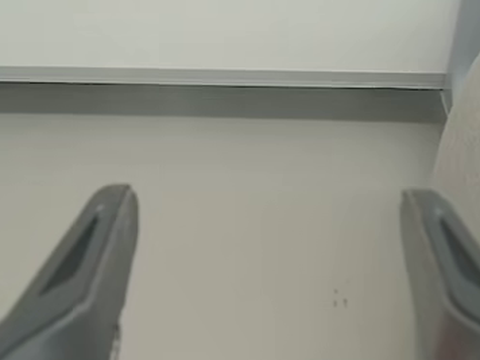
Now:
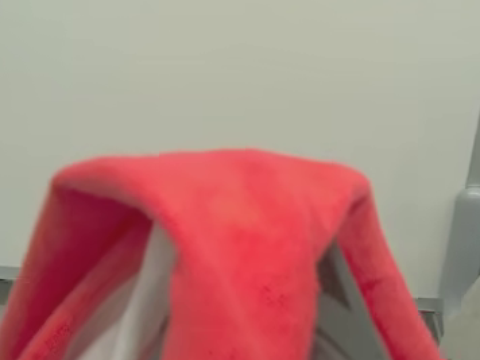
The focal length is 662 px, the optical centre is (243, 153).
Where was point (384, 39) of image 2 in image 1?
out of view
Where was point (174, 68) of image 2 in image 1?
out of view
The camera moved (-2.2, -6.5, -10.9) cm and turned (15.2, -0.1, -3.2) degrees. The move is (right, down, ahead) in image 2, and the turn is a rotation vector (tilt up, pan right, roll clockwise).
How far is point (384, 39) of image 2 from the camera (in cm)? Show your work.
In image 1: out of view, so can't triangulate
Depth by eye ≈ 68.3 cm
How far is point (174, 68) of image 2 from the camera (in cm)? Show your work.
In image 1: out of view, so can't triangulate
Depth by eye ≈ 71.7 cm
